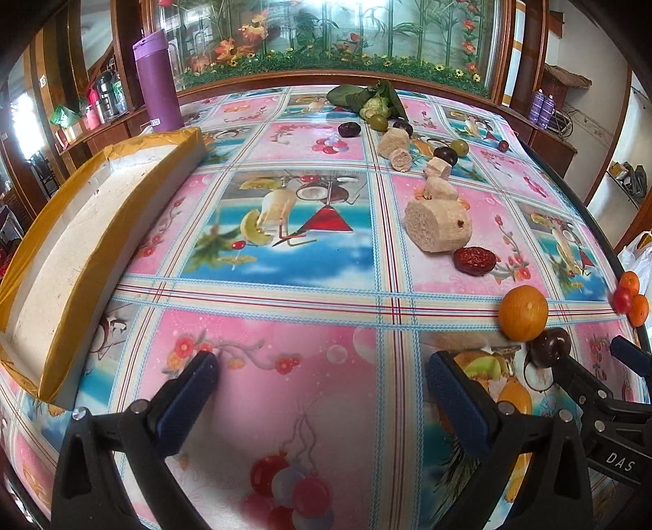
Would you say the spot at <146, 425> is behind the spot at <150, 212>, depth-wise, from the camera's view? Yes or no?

No

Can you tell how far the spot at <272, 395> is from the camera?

10.3 cm

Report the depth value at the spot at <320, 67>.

86.2 cm

